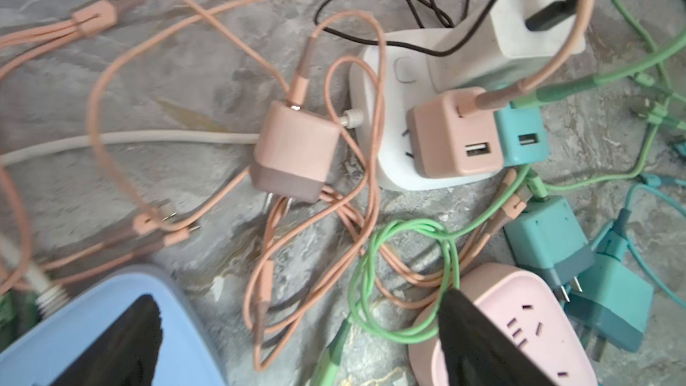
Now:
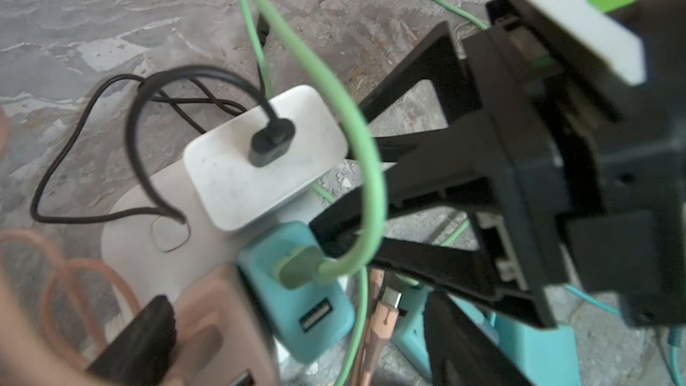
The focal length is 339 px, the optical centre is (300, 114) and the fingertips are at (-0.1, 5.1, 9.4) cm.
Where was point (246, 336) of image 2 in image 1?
[491, 124]
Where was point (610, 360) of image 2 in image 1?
[663, 344]
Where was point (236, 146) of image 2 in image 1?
[520, 12]
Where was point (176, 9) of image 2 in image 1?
out of view
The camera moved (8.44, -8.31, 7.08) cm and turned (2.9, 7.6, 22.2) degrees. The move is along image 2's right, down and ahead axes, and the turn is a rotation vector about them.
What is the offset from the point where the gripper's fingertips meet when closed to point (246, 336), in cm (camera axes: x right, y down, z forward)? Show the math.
Match in image 1: (491, 124)
Lens distortion: small
Corrected for the turn = (491, 124) rotated by (-2.9, -7.6, -22.2) degrees = (430, 80)
Shift in y = 80 - 336 = -256 px
Pixels from centre = 80 - 114 = -34 px
Depth = (focal length * move down - pixels from centre * move ahead) / shift = (339 * (-8.31) - (-34) * 7.08) / (-256) = (-2817.09 - (-240.72)) / (-256) = -2576.37 / (-256) = 10.1 cm
Right of the camera ≈ -1.6 cm
Down from the camera ≈ 6.2 cm
Offset = (right, down, depth) - fingertips = (-1.6, 6.2, 10.1) - (-0.1, 5.1, 9.4) = (-1.5, 1.1, 0.7) cm
Between the fingers? maybe
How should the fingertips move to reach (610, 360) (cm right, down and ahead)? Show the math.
Match in image 1: (663, 344)
Lens distortion: small
Corrected for the turn = (663, 344) rotated by (-2.9, -7.6, -22.2) degrees = (639, 205)
Shift in y = 205 - 360 = -155 px
Pixels from centre = 205 - 114 = 91 px
Depth = (focal length * move down - pixels from centre * move ahead) / shift = (339 * (-8.31) - 91 * 7.08) / (-155) = (-2817.09 - 644.28) / (-155) = -3461.37 / (-155) = 22.3 cm
Right of the camera ≈ 20.6 cm
Down from the camera ≈ 15.2 cm
Offset = (right, down, depth) - fingertips = (20.6, 15.2, 22.3) - (-0.1, 5.1, 9.4) = (20.7, 10.1, 12.9) cm
Between the fingers? no
